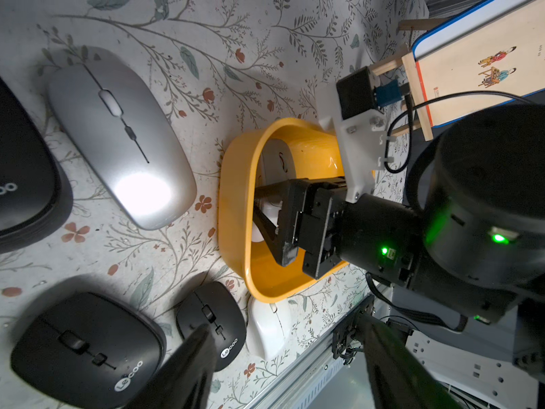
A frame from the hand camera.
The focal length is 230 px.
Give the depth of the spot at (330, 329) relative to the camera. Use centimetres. 46.0 centimetres
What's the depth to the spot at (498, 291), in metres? 0.113 metres
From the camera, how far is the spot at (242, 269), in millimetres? 192 millimetres
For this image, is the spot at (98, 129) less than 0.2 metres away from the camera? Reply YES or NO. YES
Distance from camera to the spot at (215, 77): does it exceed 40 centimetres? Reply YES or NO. NO
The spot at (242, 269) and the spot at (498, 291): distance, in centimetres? 16.3 centimetres
